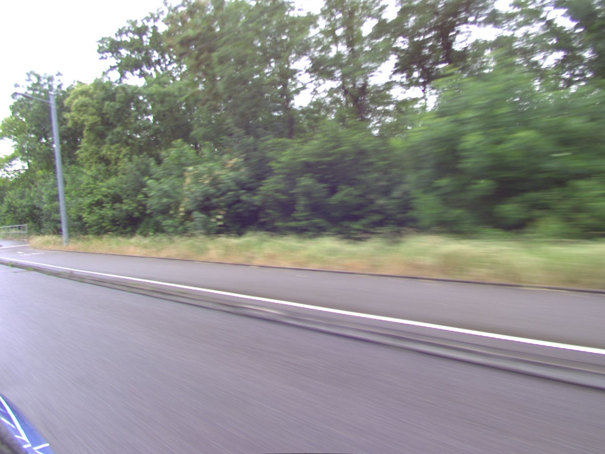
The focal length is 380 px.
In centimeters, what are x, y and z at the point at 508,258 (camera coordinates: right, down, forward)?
(374, 56, 678)

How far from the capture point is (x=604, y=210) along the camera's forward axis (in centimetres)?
761

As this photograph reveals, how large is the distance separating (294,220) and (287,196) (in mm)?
883

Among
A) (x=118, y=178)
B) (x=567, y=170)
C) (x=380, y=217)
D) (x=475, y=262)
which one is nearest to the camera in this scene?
(x=475, y=262)

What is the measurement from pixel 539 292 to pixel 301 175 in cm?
834

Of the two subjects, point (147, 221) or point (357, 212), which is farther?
point (147, 221)

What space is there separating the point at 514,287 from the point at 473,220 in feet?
12.9

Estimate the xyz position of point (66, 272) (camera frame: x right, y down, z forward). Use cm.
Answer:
(-744, 141, 1207)

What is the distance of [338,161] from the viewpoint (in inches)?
479

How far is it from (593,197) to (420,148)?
448 cm

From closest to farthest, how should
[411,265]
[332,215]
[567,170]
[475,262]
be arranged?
[475,262] < [411,265] < [567,170] < [332,215]

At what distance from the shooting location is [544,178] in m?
8.77

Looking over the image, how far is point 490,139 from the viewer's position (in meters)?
8.93

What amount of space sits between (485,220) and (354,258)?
399 centimetres

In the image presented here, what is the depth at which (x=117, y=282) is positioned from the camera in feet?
31.5

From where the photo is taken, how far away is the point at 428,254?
8221 millimetres

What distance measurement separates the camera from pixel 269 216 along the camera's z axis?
14.7 meters

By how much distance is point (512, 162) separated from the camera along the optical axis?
8.79 m

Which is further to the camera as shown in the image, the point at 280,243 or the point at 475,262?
the point at 280,243

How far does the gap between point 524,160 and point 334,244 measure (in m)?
4.89

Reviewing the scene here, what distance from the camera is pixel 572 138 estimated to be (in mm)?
8851

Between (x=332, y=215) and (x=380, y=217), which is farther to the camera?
(x=332, y=215)

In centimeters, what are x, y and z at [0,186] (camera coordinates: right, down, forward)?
(-4787, -622, 6085)
